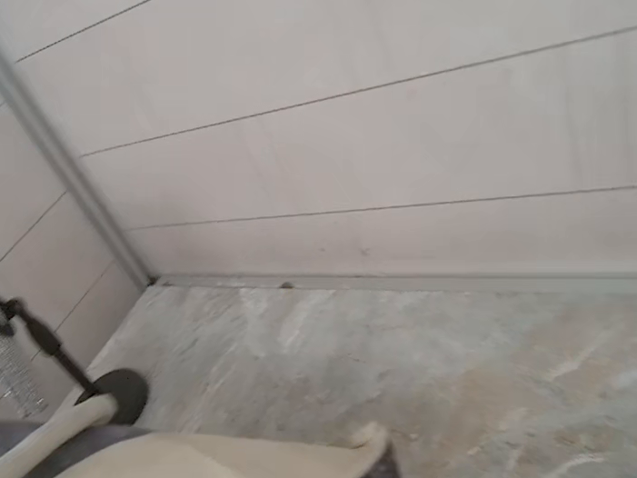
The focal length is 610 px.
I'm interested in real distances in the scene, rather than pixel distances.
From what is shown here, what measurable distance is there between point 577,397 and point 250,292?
420 mm

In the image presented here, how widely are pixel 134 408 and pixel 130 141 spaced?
1.025ft

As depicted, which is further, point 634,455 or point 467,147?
point 467,147

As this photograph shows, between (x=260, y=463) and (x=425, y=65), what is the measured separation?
358 mm

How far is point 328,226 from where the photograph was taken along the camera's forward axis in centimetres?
71.1

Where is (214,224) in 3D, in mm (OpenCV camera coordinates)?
(-141, -11, 813)

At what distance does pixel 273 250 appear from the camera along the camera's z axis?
0.794m

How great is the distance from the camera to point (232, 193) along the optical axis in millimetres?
752

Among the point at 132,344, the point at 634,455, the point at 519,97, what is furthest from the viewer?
the point at 132,344

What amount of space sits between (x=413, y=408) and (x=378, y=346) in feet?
0.294

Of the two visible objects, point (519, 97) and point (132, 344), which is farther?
point (132, 344)

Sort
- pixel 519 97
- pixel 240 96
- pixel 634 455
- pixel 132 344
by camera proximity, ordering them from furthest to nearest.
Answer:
pixel 132 344
pixel 240 96
pixel 519 97
pixel 634 455

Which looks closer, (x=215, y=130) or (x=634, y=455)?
(x=634, y=455)

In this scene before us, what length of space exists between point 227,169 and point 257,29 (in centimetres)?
17.7

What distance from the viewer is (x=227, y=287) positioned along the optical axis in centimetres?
82.5

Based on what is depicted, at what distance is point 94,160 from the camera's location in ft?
2.752

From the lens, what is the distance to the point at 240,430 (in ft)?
2.011

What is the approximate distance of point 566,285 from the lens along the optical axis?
58.6 cm

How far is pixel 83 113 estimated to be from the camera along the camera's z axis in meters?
0.784

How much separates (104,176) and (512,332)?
22.60 inches

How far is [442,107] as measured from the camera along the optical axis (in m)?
0.564

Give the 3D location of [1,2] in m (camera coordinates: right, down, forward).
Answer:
(-0.367, -0.246, 0.725)

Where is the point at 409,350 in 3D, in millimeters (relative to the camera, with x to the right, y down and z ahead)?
(86, 106, 602)
